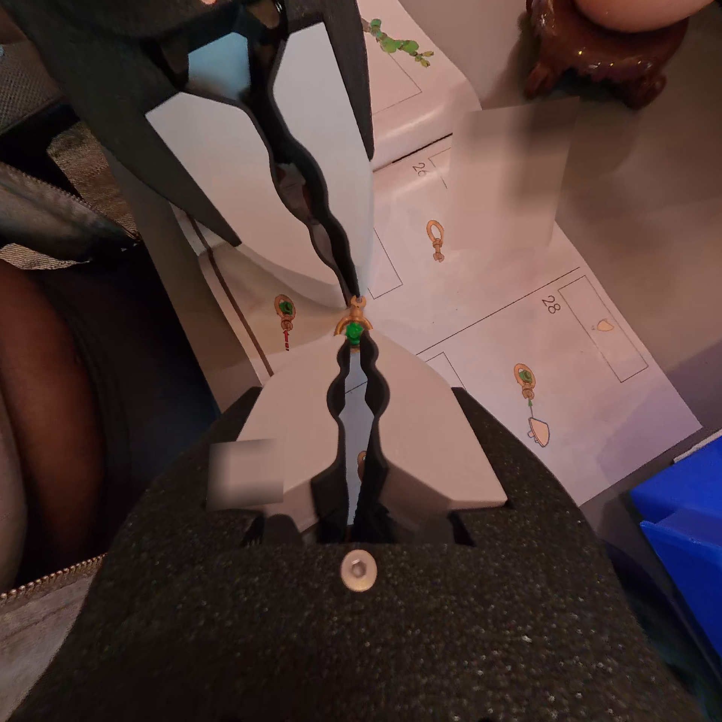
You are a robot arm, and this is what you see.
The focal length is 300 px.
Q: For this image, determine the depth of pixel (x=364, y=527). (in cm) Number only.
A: 13.6
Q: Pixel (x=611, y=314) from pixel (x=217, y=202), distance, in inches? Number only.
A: 7.3
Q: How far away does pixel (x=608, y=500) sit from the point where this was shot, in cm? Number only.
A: 13.9
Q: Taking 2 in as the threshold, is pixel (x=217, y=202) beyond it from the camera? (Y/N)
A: Y.
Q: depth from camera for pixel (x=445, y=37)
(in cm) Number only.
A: 18.3
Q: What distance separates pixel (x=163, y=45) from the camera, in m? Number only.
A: 0.082
